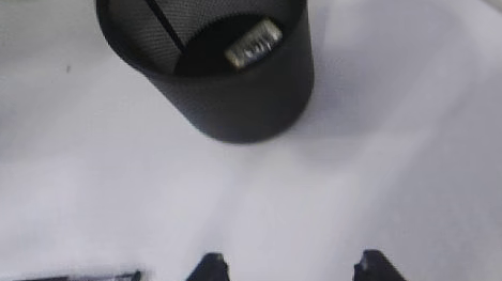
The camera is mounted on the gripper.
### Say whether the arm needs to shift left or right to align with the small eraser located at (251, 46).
left

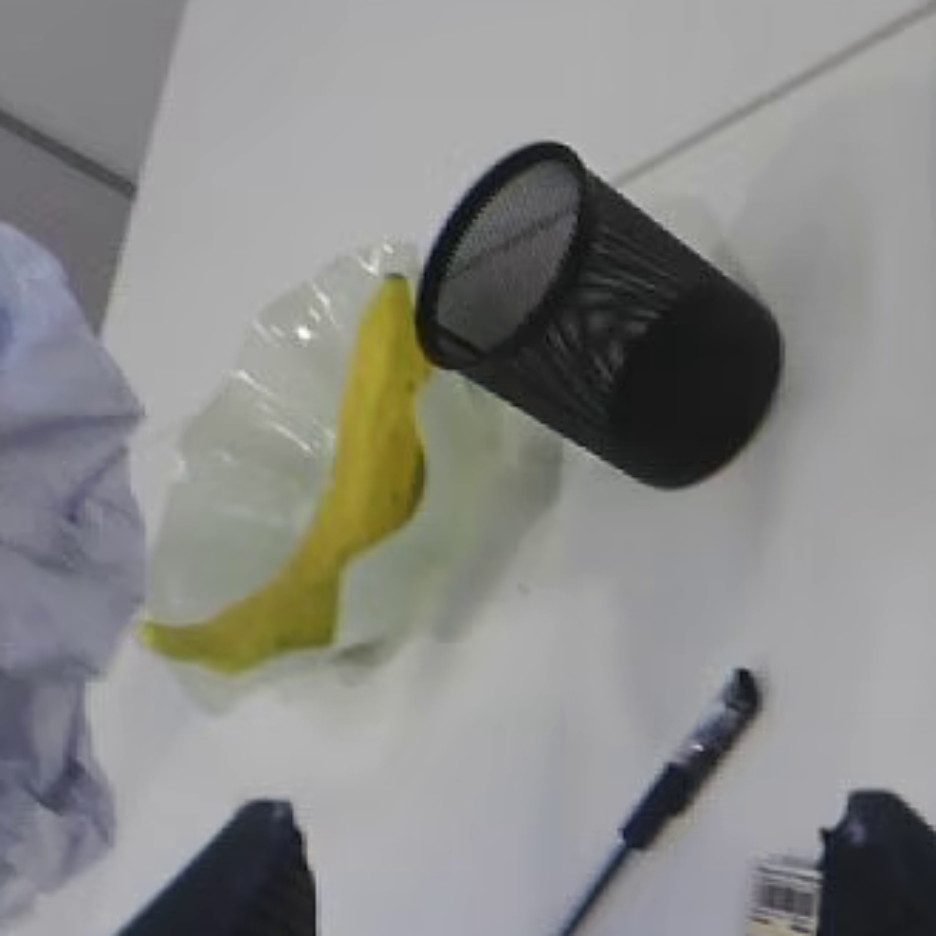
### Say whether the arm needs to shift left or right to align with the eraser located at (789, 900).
right

